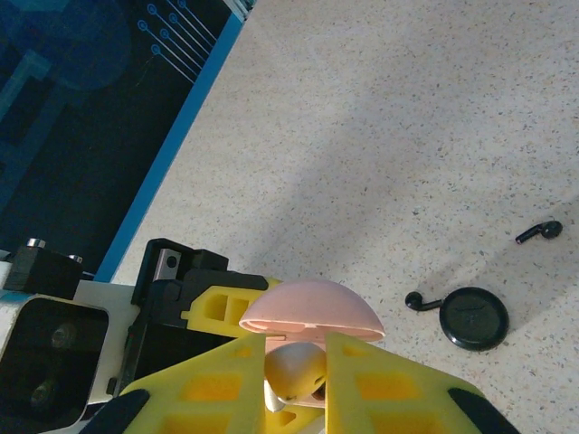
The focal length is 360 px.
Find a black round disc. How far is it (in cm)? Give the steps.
Position in the image: (473, 314)
Endpoints: (474, 287), (474, 350)
Apparent size = 350 − 287 = 63 px
Actual size ≈ 4.7 cm
Depth = focal length × actual size / apparent size = 360 × 4.7 / 63 = 26.9 cm
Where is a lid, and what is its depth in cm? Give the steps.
Position in the image: (298, 309)
Endpoints: (246, 310), (372, 310)
Apparent size = 372 − 246 = 126 px
Actual size ≈ 4.0 cm
Depth = focal length × actual size / apparent size = 360 × 4.0 / 126 = 11.4 cm
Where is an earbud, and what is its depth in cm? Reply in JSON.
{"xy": [549, 230], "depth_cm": 27.1}
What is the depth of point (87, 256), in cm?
64.3
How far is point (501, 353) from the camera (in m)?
0.267
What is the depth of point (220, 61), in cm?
72.2
